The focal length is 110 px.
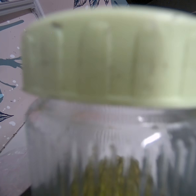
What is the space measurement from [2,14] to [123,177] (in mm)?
711

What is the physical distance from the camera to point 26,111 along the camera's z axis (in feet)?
2.176

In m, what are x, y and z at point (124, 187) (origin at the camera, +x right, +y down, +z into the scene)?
(0.015, 0.046, 0.061)

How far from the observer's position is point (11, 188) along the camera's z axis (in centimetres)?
16.2

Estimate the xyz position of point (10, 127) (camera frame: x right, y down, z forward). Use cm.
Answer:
(-42.1, 13.3, 59.7)

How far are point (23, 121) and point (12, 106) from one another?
91 mm

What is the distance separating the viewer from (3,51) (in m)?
0.556

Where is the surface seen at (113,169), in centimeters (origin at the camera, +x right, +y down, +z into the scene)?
(1.8, 7.3, 12.1)

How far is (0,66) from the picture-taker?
0.552 meters

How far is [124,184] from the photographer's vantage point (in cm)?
6.2

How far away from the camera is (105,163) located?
12.4 centimetres

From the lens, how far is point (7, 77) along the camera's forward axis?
0.579m

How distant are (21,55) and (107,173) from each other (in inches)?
28.67

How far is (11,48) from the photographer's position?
1.922 ft

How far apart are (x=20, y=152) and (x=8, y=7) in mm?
611

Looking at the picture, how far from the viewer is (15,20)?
58.4 centimetres
